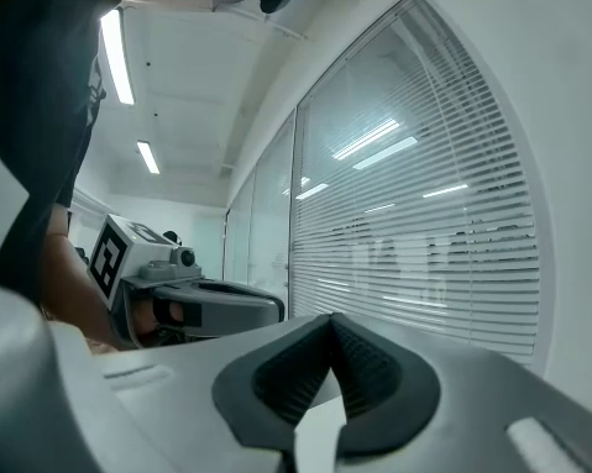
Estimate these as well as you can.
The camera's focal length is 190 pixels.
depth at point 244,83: 206 centimetres
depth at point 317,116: 100 centimetres
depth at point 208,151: 350 centimetres
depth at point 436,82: 36 centimetres
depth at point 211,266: 413 centimetres
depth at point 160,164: 382 centimetres
